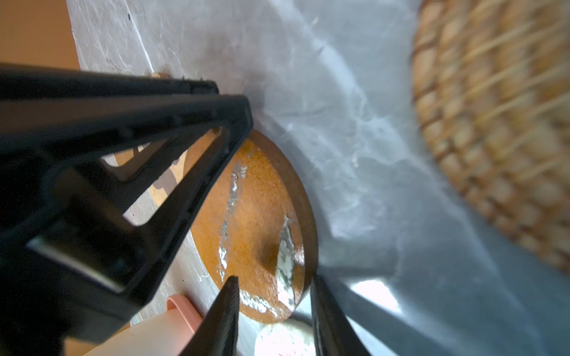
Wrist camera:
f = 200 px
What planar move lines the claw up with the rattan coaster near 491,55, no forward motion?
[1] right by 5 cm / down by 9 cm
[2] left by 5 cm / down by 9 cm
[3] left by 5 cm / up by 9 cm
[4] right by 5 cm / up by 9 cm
4
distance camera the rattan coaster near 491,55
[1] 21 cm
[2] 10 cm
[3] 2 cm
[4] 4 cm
4
